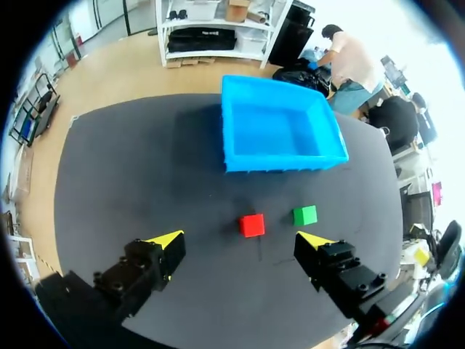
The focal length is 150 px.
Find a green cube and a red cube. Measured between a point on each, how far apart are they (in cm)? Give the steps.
Green cube: at (304, 215), depth ≈ 22.9 cm
Red cube: at (252, 225), depth ≈ 21.2 cm
Gap across the image ≈ 8.8 cm
Depth gap = 22.9 − 21.2 = 1.7 cm
Distance = √(gap across the image² + depth gap²) = √(8.8² + 1.7²) = 9.0 cm
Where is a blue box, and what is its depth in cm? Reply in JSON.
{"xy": [277, 134], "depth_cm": 29.2}
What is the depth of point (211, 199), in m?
0.239
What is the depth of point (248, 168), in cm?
24.0
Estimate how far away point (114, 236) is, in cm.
18.4
